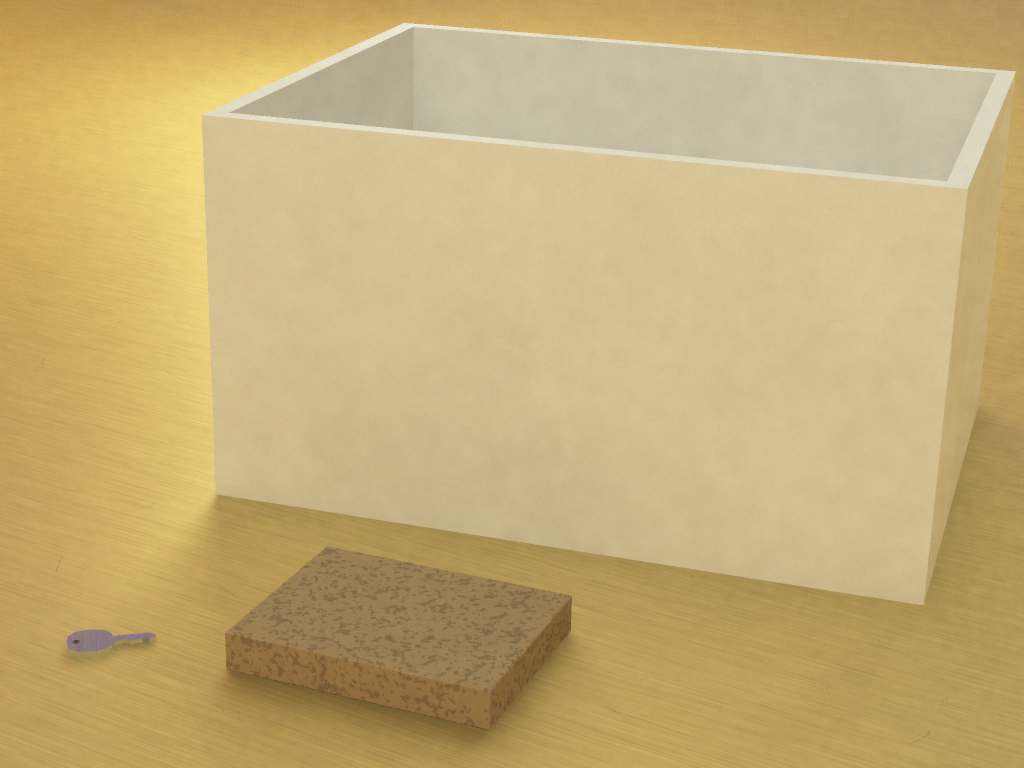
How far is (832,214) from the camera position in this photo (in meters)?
0.939

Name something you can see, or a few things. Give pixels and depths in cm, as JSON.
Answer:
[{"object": "box", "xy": [402, 636], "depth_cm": 90.6}]

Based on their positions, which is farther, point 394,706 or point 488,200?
point 488,200

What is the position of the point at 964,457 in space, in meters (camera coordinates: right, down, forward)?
(0.276, 0.045, 1.178)

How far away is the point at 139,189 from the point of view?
1.722 meters

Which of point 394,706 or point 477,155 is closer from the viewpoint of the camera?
point 394,706

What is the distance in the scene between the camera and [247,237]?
1.043m

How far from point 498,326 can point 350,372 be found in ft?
0.301

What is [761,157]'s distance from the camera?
123.8 centimetres

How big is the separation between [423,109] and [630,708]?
1.776ft

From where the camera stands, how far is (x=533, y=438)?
40.53 inches

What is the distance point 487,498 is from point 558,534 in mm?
43

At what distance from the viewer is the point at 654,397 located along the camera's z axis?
1.000m

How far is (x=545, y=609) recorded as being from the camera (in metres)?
0.934

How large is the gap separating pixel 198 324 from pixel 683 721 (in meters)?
0.618

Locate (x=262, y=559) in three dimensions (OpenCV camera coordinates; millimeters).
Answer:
(-132, 93, 1027)

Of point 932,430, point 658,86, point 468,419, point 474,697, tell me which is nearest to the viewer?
point 474,697

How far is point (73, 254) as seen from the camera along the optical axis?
1.534m
